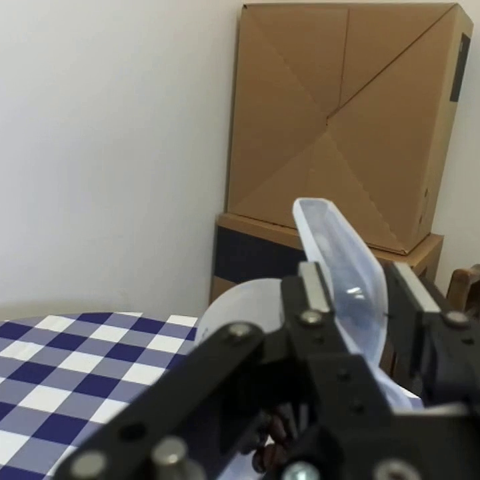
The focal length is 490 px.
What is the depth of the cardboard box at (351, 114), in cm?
121.0
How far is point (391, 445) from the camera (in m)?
0.079
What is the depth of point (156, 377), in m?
0.652
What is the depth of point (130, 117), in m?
0.954
